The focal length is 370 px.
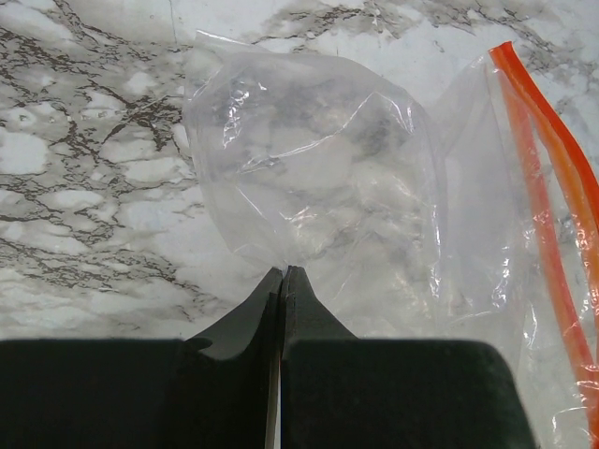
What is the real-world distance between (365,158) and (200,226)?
12.4 cm

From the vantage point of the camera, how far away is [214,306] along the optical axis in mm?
201

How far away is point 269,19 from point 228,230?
0.14 m

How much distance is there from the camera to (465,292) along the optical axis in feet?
0.93

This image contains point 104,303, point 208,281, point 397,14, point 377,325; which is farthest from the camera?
point 397,14

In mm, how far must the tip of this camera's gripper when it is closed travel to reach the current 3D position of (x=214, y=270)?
69

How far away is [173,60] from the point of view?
20.9 cm

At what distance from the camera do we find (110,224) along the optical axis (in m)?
0.19

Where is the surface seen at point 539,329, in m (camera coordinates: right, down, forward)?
(0.203, 0.086, 0.311)

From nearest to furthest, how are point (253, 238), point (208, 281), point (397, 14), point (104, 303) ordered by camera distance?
point (104, 303) < point (208, 281) < point (253, 238) < point (397, 14)

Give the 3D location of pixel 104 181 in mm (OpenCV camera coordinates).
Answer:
(-102, -24, 187)

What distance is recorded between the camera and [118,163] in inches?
7.51

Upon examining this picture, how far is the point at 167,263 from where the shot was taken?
194 millimetres

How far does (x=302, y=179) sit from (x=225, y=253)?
0.232 ft

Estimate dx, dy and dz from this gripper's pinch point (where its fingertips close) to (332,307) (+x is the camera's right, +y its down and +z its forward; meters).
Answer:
(0.026, 0.031, 0.084)

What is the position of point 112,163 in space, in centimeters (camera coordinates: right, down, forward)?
(-9.9, -3.4, 19.0)

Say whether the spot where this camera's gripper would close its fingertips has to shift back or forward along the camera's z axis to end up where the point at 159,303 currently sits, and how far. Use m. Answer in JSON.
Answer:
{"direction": "forward", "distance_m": 0.041}

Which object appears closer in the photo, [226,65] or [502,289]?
[226,65]

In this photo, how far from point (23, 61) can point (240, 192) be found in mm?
125

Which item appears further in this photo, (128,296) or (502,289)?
(502,289)

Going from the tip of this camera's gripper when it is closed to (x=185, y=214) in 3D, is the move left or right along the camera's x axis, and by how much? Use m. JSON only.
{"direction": "left", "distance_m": 0.057}

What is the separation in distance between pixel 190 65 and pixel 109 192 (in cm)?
8.8

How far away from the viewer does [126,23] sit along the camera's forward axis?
0.20 metres

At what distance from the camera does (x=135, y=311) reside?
0.18 m

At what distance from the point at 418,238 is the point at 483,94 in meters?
0.15

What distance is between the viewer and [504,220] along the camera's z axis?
0.32 m
